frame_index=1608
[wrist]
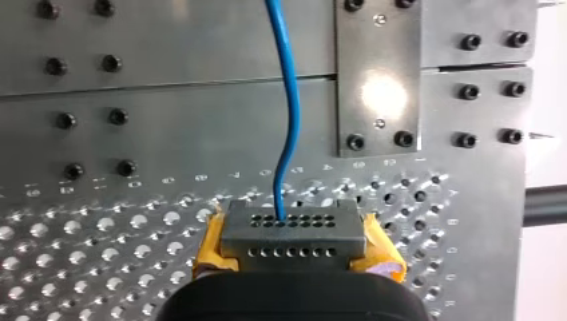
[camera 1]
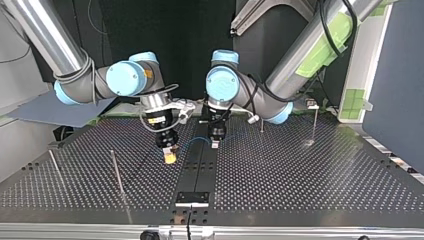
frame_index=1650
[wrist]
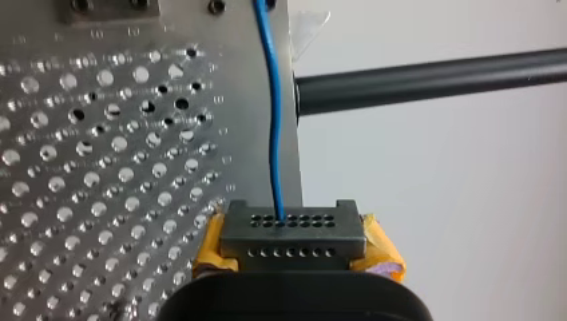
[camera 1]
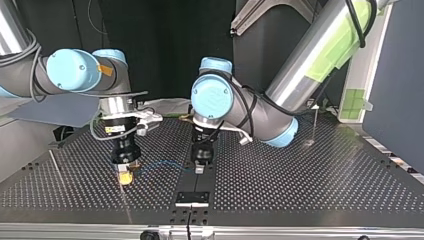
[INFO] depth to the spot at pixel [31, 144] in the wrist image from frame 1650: 236 mm.
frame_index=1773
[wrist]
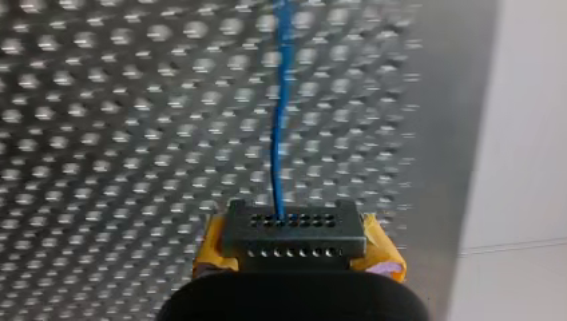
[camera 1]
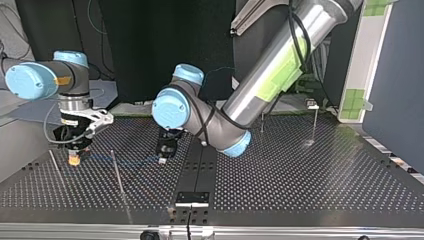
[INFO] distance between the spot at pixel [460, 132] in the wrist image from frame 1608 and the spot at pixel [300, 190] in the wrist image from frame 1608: 109 mm.
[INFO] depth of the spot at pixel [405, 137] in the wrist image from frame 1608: 249 mm.
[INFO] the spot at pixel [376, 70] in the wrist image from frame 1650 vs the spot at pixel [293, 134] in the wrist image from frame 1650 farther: The spot at pixel [376, 70] in the wrist image from frame 1650.
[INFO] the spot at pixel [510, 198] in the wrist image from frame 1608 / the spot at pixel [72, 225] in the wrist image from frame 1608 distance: 282 mm.
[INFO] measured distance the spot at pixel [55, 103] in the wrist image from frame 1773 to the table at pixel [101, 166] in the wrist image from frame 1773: 47 mm.
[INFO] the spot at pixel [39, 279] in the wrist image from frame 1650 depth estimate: 259 mm.
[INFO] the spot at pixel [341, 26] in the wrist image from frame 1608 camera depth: 234 mm.
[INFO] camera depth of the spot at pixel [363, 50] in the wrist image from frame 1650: 310 mm.
